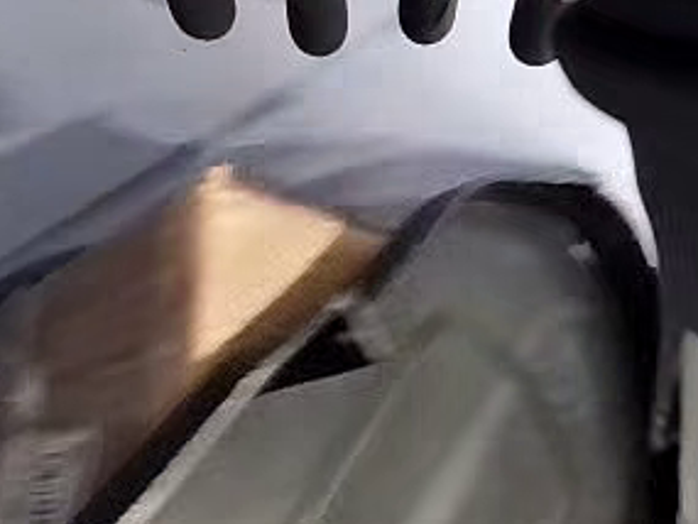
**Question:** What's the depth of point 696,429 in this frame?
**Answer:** It's roughly 7.8 centimeters from the lens.

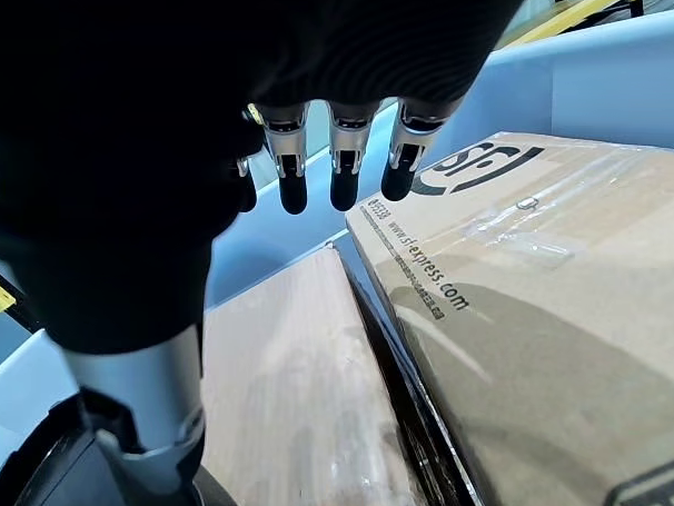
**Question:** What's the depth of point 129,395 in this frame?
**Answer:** It's roughly 6.4 centimeters from the lens.

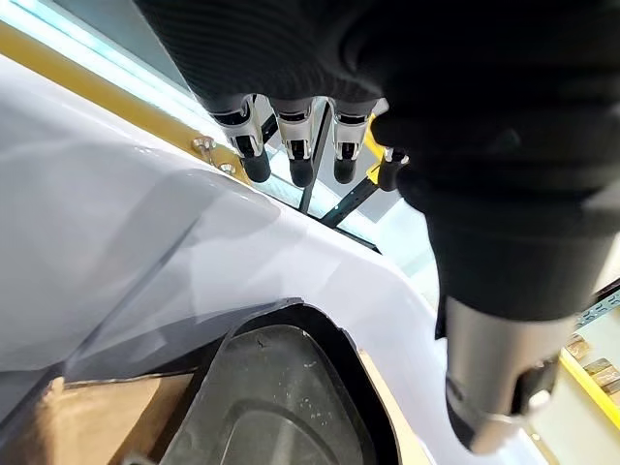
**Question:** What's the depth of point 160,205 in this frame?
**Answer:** It's roughly 15.5 centimeters from the lens.

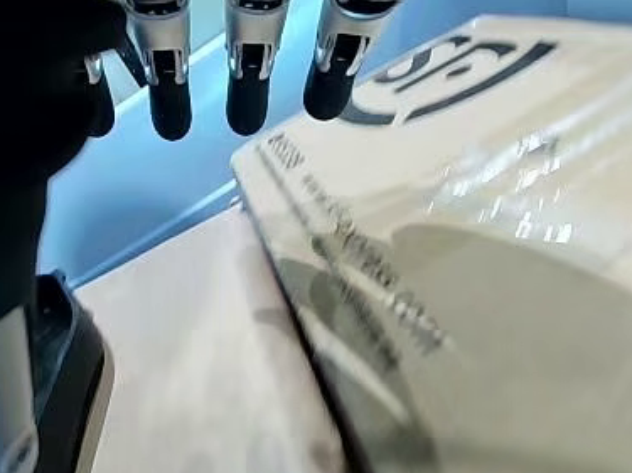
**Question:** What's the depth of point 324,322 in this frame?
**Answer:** It's roughly 16.2 centimeters from the lens.

